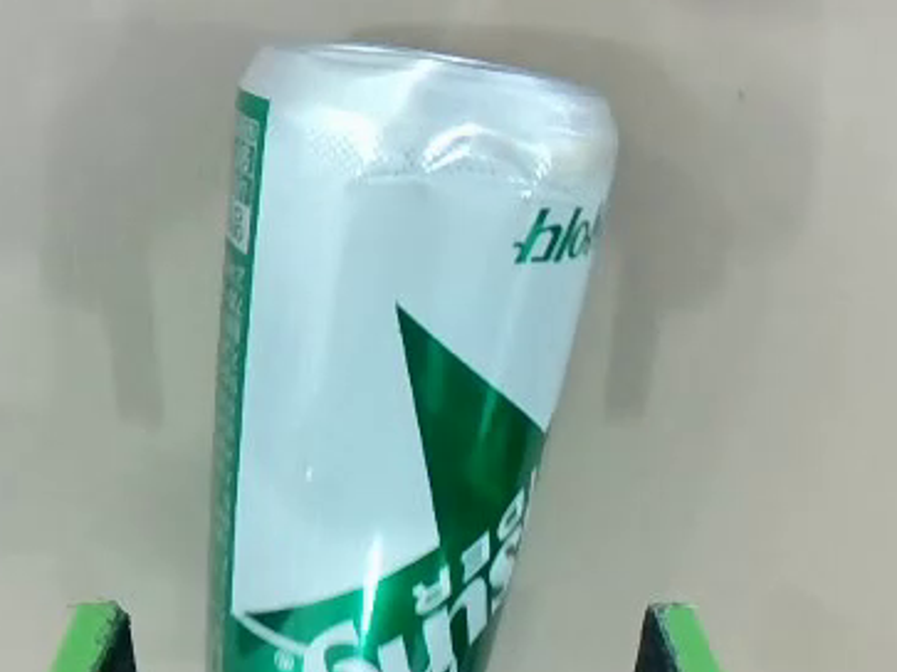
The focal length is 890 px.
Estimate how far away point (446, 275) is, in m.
0.109
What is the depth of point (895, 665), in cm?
21.2
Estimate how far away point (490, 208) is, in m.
0.106
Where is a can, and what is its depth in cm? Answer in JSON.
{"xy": [418, 201], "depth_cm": 10.4}
